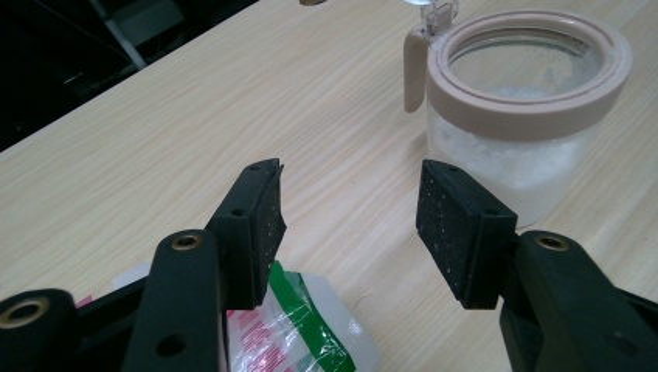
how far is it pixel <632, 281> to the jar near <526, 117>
around 0.112 m
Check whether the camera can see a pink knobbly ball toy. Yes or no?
no
